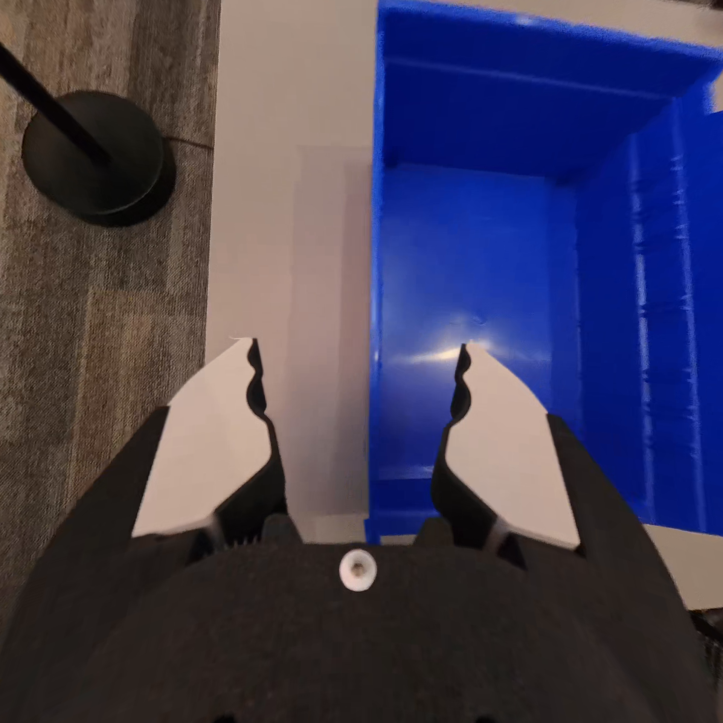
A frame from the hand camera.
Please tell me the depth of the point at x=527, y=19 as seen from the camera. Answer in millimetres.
162 mm
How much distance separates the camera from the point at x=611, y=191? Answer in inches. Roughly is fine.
9 in
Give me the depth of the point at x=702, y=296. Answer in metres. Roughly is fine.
0.19 m
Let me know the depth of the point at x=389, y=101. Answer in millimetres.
202 mm
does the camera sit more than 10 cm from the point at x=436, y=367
yes
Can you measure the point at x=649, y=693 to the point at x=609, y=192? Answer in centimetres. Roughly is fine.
31 cm
